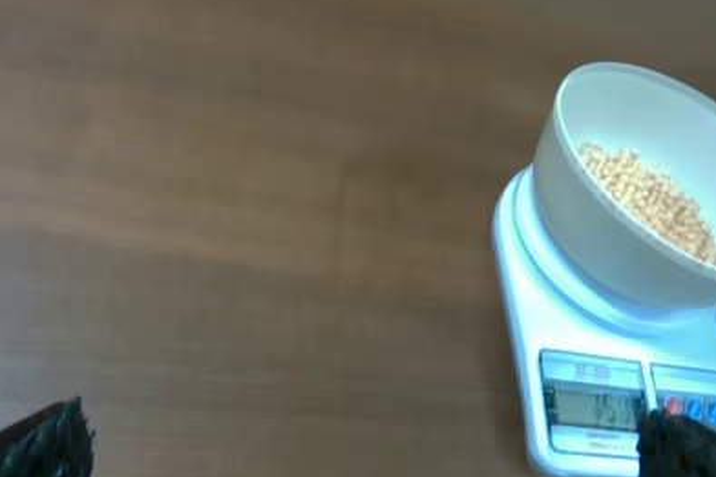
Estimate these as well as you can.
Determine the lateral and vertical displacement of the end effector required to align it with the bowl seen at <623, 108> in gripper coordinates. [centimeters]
right 16.6 cm and down 3.1 cm
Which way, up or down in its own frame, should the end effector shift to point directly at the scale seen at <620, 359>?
down
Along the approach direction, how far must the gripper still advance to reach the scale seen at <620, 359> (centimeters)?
20.1 cm
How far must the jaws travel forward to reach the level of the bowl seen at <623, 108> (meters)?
0.328 m
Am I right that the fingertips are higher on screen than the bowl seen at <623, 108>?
no
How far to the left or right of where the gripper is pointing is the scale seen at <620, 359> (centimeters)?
right 13.7 cm
